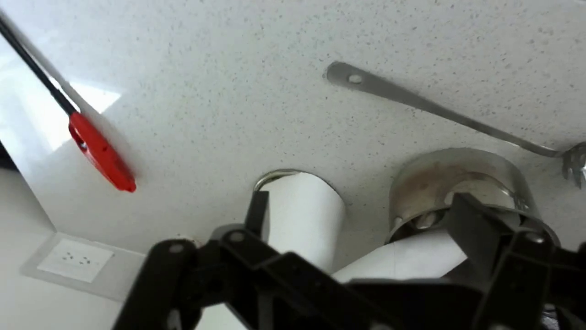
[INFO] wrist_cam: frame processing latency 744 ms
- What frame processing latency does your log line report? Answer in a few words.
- 744 ms
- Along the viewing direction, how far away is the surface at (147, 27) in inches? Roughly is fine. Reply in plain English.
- Approximately 15 inches.
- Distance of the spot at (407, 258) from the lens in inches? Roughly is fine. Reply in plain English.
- It's roughly 14 inches from the lens.
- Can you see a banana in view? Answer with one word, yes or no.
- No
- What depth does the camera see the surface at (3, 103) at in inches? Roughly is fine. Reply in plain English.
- Looks like 20 inches.
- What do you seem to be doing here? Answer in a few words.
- Handling metal kitchenware
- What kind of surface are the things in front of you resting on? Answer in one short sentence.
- They are on a pale, speckled countertop.
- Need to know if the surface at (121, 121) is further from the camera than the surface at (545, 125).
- Yes.
